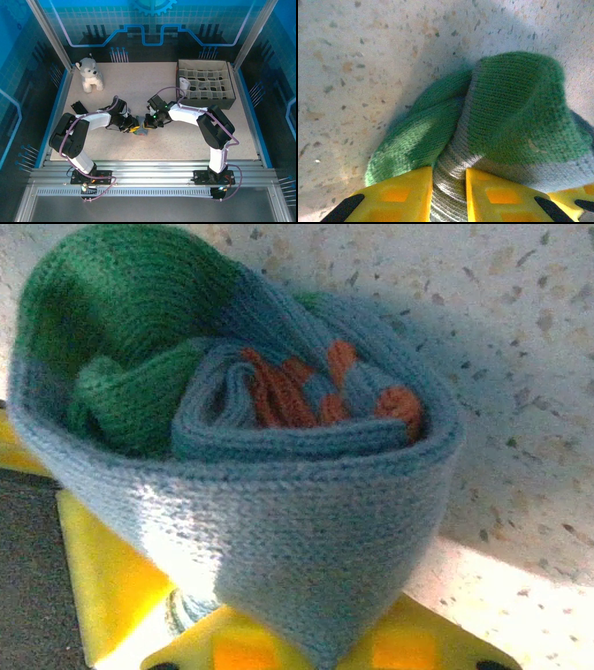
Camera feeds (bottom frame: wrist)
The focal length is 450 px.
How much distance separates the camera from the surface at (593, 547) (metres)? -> The surface at (593, 547) sits about 0.086 m away.
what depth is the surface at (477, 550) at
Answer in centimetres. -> Roughly 10.1 cm from the viewpoint.
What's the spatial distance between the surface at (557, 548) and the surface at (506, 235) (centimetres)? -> I'd say 6.2 cm.
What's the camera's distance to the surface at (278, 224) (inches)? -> Roughly 4.1 in from the viewpoint.
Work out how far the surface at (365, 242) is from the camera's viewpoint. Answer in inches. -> Somewhere near 3.7 in.
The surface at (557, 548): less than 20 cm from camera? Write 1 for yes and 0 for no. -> 1
